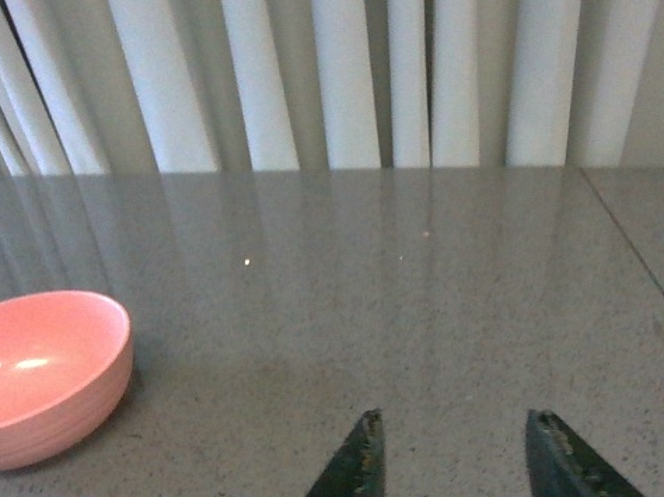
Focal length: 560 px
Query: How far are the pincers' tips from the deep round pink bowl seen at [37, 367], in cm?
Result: 37.5 centimetres away.
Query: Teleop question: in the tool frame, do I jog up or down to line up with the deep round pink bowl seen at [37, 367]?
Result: The gripper should go down.
